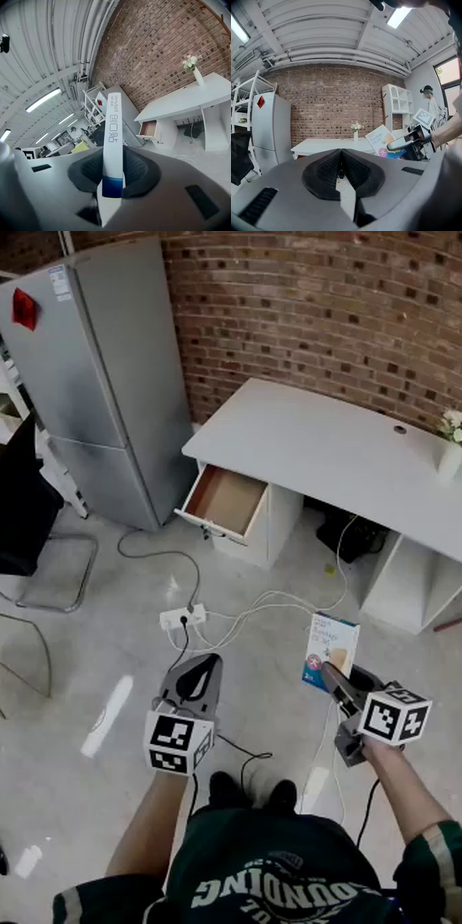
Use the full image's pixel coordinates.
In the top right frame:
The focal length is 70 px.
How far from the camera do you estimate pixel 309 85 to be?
135.7 centimetres

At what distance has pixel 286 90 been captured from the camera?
1.232m

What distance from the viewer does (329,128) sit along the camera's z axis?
1384 mm

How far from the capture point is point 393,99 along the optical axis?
4.695 ft

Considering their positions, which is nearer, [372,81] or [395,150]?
[395,150]

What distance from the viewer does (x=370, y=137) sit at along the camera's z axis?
0.815 feet

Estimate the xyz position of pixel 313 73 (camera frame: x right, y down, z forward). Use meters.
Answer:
(-0.791, -1.020, 1.393)

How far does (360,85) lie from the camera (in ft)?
5.282

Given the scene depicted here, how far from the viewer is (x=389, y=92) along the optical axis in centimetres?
140.4

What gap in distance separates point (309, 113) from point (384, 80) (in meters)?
2.240

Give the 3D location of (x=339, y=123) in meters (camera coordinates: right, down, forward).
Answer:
(-0.148, 0.178, 1.433)

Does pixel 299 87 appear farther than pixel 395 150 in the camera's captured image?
Yes

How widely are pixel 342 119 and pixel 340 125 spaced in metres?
0.147

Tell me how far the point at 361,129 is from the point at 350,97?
793 mm

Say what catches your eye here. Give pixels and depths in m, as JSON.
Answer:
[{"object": "box", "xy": [381, 140], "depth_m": 0.229}]

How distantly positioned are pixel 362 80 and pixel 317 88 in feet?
3.689

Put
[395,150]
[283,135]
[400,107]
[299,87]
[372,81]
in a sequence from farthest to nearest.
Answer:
[372,81] > [400,107] > [299,87] > [283,135] > [395,150]

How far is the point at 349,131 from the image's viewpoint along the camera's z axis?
4.812 ft
